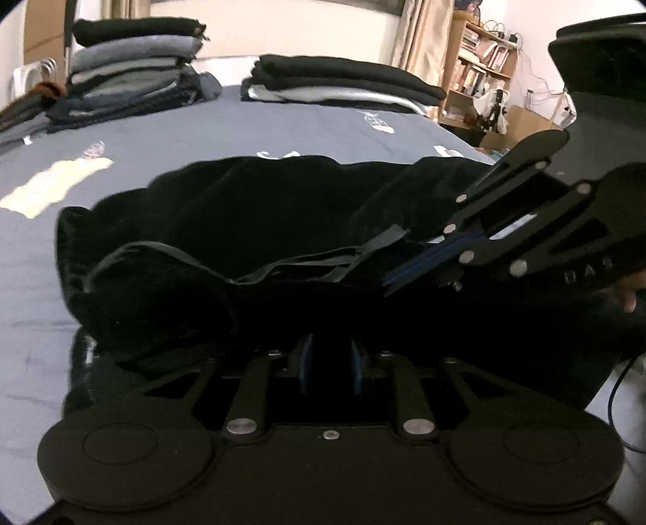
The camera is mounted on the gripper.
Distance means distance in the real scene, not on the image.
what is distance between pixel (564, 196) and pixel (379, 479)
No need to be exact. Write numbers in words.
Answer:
One hundred twenty-three millimetres
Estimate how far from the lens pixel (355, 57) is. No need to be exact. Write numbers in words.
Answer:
One thousand five hundred ten millimetres
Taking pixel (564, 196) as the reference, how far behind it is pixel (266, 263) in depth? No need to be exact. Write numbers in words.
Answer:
One hundred eighteen millimetres
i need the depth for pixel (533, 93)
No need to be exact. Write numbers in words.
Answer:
One thousand four hundred thirty-three millimetres
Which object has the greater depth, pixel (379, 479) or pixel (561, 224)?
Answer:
Pixel (561, 224)
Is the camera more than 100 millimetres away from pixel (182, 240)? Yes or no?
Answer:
Yes
